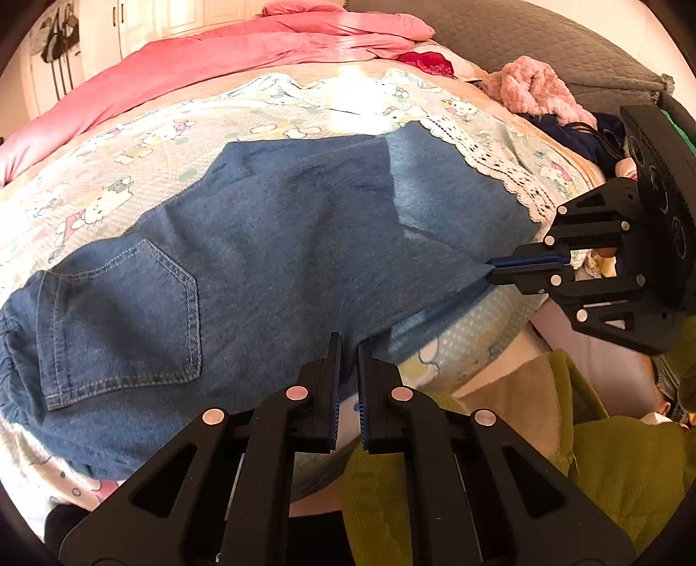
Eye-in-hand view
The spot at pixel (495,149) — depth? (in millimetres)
324 millimetres.
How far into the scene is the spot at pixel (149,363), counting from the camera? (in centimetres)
It's about 10.7 centimetres away.
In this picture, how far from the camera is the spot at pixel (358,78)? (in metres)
Approximately 0.472 metres.
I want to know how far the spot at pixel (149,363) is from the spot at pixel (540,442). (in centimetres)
About 25.4 centimetres.
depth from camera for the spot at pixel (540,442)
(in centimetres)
It's 12.8 centimetres away.
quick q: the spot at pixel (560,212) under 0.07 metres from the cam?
no
